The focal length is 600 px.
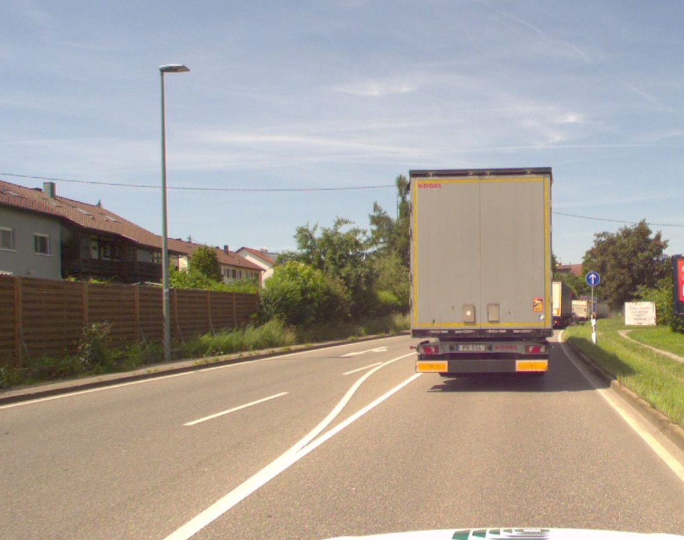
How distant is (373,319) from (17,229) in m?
20.9

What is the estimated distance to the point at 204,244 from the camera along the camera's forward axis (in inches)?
2588

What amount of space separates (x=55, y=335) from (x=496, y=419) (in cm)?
1078

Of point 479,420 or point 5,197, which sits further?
point 5,197

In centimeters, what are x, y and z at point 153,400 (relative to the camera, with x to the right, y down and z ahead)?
(-299, 220, 1118)

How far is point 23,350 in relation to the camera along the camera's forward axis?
1399cm

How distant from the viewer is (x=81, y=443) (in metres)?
7.79

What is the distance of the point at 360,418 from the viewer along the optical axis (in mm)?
8361

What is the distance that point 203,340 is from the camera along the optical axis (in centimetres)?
1928

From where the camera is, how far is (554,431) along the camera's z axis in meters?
6.75

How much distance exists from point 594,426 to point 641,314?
40.0 meters

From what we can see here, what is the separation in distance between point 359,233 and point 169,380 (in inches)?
817

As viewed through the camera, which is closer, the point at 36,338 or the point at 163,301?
the point at 36,338

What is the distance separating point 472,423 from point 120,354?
11.4 meters

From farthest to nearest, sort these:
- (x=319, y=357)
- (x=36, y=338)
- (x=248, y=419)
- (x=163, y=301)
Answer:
(x=319, y=357)
(x=163, y=301)
(x=36, y=338)
(x=248, y=419)

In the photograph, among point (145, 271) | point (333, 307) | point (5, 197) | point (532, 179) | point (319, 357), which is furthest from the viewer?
point (145, 271)

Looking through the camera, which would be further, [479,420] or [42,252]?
[42,252]

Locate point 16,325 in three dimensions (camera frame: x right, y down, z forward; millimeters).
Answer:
(-6148, 1152, 13898)

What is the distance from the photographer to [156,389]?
12688 mm

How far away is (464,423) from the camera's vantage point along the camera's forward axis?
7.65 meters

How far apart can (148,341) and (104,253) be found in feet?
107

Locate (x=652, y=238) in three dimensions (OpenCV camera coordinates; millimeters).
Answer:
(26427, -2786, 46709)

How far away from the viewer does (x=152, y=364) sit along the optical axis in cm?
1716
